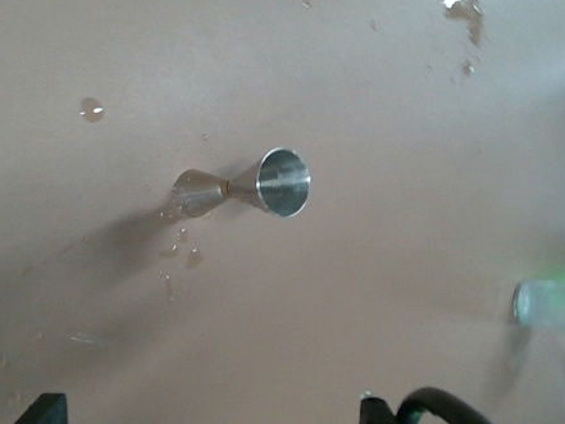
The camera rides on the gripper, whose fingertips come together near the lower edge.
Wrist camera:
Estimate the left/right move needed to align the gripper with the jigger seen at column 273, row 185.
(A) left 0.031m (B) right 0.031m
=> B
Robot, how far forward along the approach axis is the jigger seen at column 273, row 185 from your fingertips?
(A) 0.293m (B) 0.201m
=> B
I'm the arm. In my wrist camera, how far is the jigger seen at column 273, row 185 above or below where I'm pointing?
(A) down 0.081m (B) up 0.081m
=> B
